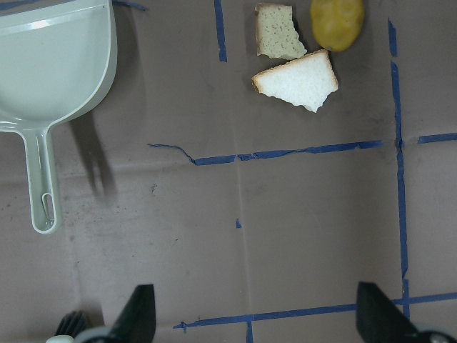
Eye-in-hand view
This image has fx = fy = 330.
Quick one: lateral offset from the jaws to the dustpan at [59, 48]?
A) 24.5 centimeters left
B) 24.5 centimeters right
A
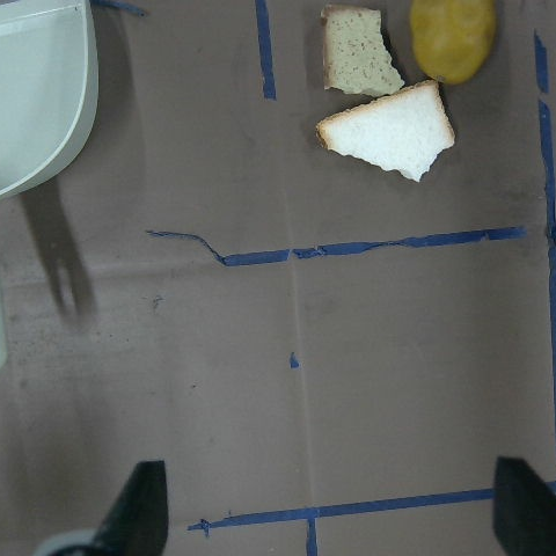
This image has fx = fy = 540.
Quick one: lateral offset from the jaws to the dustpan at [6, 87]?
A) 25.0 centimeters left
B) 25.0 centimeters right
A
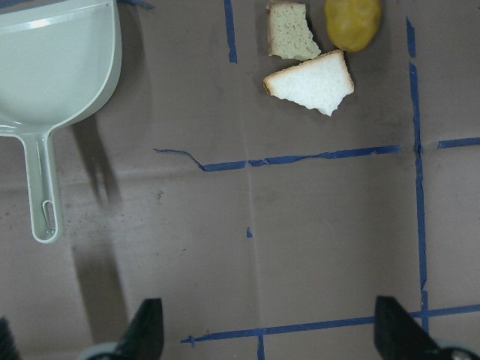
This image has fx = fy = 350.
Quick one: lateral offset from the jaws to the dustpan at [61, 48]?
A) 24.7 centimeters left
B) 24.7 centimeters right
A
